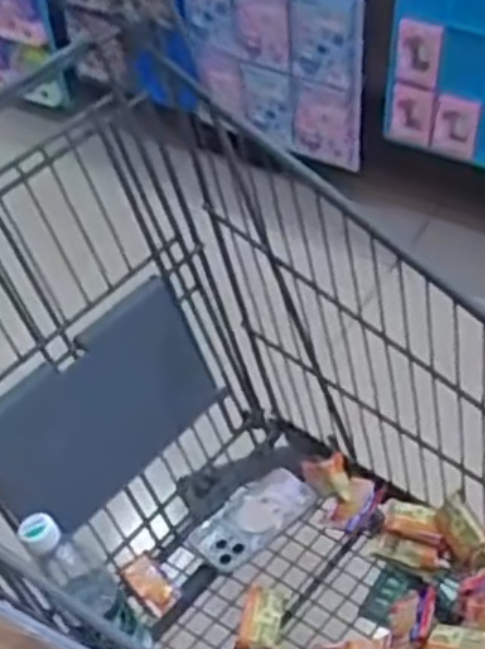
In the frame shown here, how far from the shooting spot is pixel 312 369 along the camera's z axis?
1.024 m

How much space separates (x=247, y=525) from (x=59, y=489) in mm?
231

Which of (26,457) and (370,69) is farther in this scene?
(370,69)

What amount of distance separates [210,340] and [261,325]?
2.61 inches

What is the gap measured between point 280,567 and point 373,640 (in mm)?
143

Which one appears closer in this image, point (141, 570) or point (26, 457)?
point (26, 457)

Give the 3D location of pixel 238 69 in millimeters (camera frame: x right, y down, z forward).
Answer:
(-5, -475, 1937)

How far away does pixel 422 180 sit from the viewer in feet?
6.618

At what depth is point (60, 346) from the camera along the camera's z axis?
90.4cm

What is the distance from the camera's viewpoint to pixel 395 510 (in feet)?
3.294

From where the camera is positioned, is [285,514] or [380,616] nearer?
[380,616]

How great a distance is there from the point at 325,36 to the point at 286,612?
1.168 metres

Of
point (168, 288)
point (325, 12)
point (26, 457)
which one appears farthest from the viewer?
point (325, 12)

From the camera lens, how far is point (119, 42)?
2.986ft

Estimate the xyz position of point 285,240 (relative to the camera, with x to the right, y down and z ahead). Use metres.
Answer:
(0.042, -0.077, 0.941)

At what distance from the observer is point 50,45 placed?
2.175 m

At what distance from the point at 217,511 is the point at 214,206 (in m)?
0.333

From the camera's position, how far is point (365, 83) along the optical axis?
1.855 metres

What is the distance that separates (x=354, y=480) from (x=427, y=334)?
0.237 meters

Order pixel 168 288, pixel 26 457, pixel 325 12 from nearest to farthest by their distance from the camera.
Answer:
pixel 26 457 < pixel 168 288 < pixel 325 12

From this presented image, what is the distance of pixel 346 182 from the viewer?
6.696 ft

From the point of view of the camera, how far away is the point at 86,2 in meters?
2.042

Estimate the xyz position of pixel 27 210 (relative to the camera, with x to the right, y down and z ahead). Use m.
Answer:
(-0.186, -0.094, 0.859)
